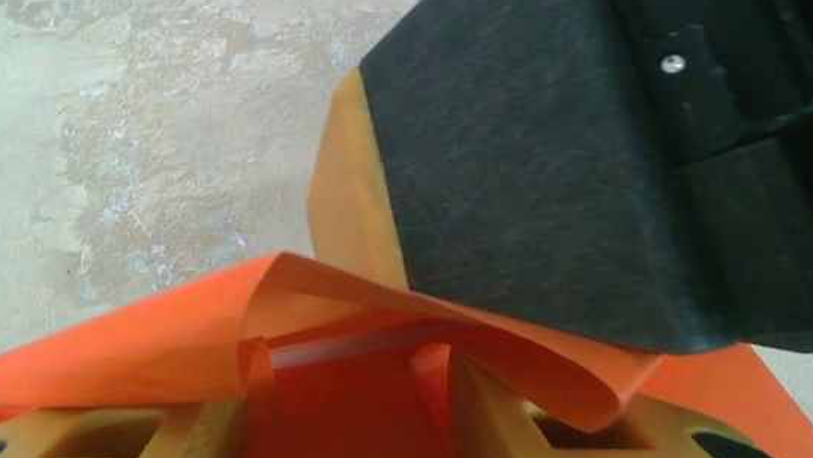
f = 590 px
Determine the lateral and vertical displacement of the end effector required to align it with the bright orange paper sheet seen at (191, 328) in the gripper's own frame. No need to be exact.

Left 1 inch, then up 1 inch

